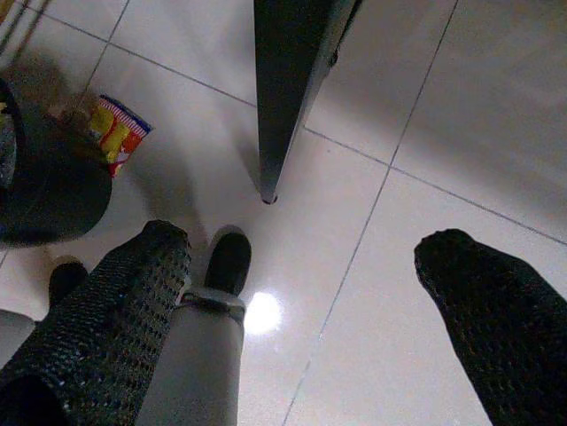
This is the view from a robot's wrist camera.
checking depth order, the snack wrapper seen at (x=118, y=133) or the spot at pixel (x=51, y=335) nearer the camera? The spot at pixel (x=51, y=335)
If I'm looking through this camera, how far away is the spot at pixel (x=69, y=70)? 621 mm
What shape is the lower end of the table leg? Tapered to a narrow tip
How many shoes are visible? Two shoes are visible.
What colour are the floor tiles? The floor tiles are a pale greyish white.
